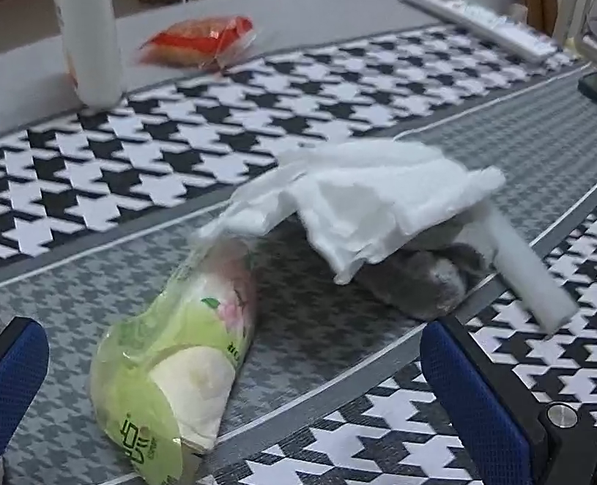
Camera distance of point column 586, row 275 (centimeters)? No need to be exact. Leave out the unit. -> 20
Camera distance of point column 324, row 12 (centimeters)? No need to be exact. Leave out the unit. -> 41
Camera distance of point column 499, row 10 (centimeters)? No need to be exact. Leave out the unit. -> 189
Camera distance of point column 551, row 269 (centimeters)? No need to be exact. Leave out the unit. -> 20
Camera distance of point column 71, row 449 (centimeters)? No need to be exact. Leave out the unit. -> 13
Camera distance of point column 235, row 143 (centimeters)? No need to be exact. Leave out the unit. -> 25
